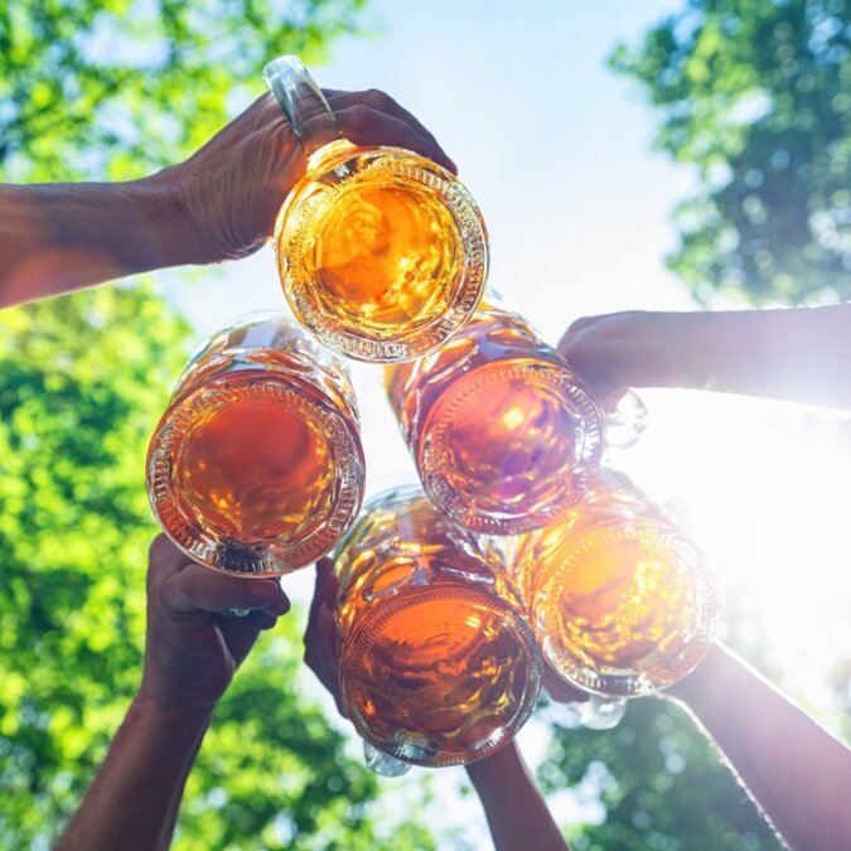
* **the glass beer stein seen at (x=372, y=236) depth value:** 548 mm
